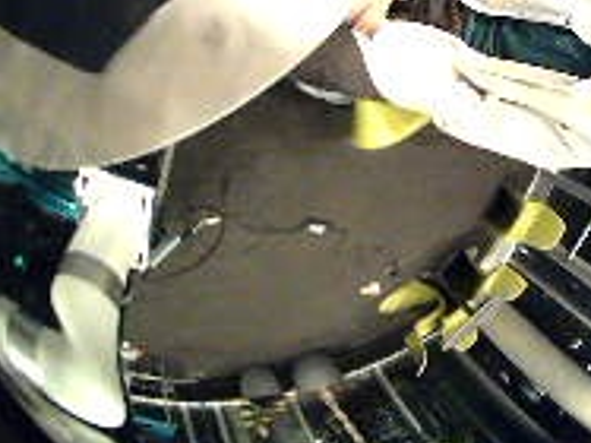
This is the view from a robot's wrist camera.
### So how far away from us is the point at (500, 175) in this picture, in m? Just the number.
1.785

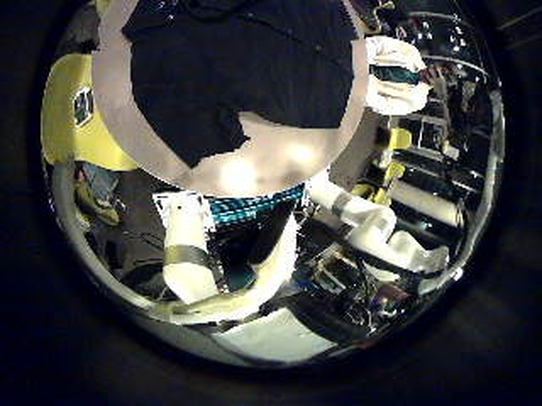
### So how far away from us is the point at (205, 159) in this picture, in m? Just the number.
0.217

